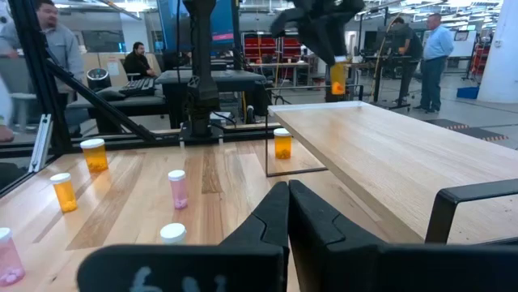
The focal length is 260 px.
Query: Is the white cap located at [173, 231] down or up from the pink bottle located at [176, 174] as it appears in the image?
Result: Down.
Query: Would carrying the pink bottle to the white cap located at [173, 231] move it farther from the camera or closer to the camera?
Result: Closer.
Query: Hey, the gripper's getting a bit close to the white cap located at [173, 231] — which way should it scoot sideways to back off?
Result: Right.
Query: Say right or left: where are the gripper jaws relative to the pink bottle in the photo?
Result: Right.
